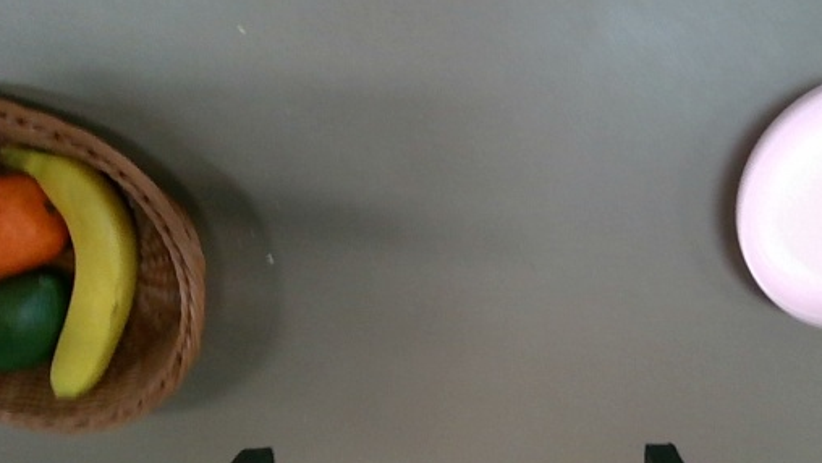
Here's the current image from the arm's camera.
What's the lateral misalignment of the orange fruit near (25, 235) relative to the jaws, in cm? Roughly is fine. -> left by 32
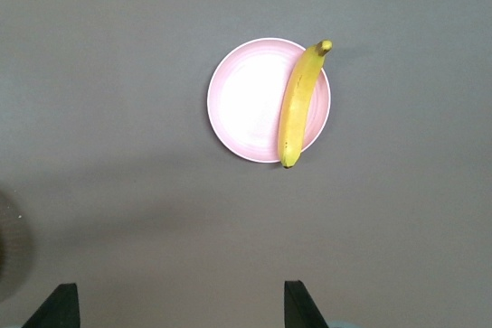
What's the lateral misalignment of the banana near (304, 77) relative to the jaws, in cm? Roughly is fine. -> right by 16
